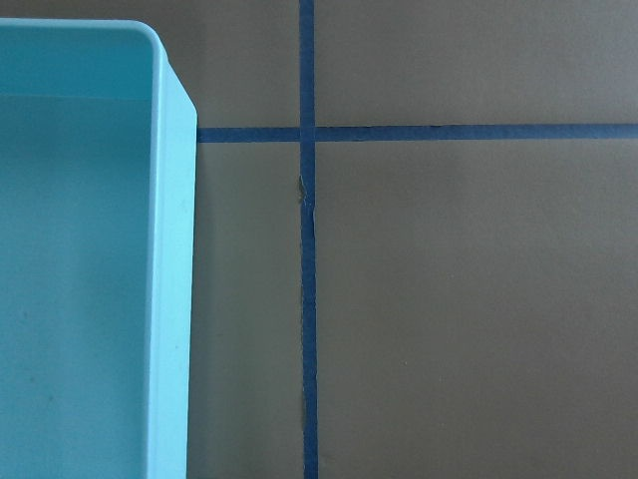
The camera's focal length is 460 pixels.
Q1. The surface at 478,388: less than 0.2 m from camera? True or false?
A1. False.

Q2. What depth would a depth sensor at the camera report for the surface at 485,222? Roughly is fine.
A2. Seen from the camera, the surface at 485,222 lies at a depth of 0.33 m.

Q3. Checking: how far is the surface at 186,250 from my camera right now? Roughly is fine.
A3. Relative to the camera, the surface at 186,250 sits at a depth of 0.30 m.

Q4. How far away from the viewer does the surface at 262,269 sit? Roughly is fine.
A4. The z-distance from the camera to the surface at 262,269 is 0.33 m.

